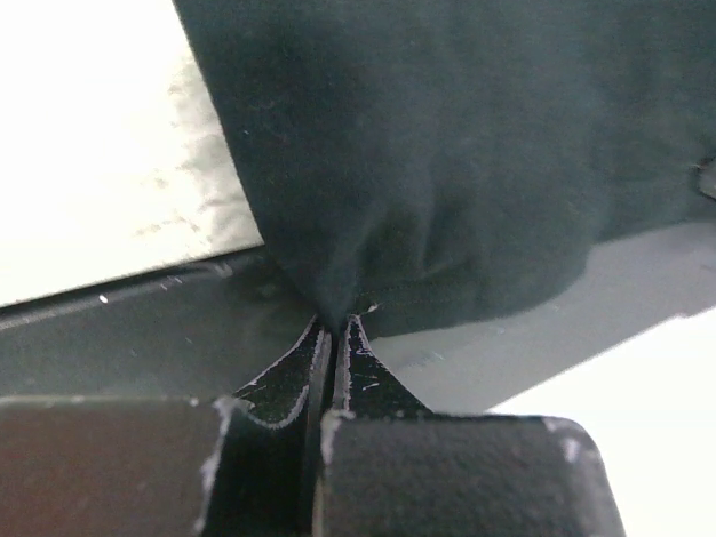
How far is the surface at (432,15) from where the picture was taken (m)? Around 0.125 m
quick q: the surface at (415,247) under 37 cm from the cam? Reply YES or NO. YES
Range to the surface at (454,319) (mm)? Around 185 mm
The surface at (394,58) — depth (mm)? Around 125 mm
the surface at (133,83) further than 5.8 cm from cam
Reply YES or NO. YES
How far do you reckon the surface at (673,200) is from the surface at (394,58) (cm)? Around 14.5 cm
